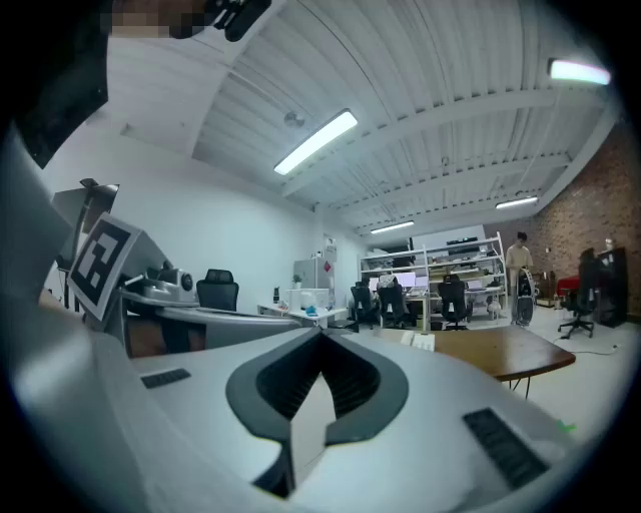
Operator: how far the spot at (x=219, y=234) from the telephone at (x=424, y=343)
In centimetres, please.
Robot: Around 237.9 cm, point to point.
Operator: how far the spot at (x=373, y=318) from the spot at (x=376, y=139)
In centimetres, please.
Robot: Around 359.6 cm, point to point.
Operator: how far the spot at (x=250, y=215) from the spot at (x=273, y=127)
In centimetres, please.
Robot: Around 132.5 cm, point to point.
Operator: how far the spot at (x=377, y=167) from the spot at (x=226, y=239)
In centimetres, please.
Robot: Around 257.6 cm, point to point.
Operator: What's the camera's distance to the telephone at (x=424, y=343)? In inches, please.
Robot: Depth: 22.0 in.
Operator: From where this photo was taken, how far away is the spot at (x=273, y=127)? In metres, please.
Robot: Looks like 1.485 m.
